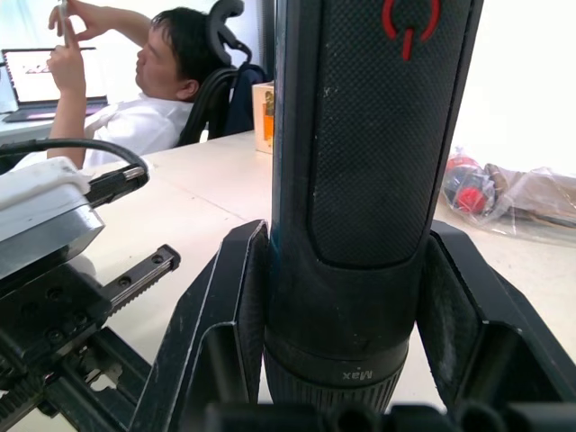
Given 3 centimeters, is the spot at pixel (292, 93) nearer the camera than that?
Nope

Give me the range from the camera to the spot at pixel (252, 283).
7.2 centimeters

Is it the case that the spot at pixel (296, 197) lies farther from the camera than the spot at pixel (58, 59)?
Nope

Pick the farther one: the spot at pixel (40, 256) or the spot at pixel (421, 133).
The spot at pixel (40, 256)

